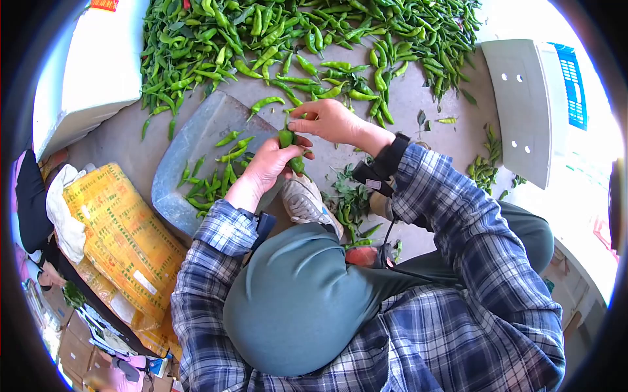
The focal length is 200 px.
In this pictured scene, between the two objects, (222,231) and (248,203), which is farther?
(248,203)

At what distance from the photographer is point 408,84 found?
426 mm

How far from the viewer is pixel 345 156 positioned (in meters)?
0.50

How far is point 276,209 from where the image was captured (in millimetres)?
506

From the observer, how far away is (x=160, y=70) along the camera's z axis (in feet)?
0.98

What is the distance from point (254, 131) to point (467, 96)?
650 millimetres

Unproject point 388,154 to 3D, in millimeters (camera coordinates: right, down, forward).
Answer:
(97, -69, 258)

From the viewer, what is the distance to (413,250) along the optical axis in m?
0.70

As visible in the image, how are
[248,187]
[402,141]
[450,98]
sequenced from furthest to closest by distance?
[450,98] → [248,187] → [402,141]

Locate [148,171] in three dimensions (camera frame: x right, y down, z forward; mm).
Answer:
(-523, -101, 450)

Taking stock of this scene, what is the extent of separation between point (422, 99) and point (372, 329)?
0.55 metres

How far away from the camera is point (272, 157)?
0.30 meters

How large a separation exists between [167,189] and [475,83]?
3.273ft

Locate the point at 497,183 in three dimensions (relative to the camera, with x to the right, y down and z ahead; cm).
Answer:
(78.9, -9.3, 61.0)

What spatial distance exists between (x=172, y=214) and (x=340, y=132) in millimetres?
436

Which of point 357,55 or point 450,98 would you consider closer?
point 357,55

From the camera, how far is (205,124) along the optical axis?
1.313 feet

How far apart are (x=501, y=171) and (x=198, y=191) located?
44.42 inches

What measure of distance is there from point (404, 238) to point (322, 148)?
1.404ft

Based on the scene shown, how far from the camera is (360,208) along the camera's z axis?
1.850 feet

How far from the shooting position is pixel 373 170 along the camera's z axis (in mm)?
296

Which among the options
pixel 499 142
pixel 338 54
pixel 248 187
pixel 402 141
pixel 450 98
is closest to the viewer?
pixel 402 141

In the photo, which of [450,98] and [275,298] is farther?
[450,98]
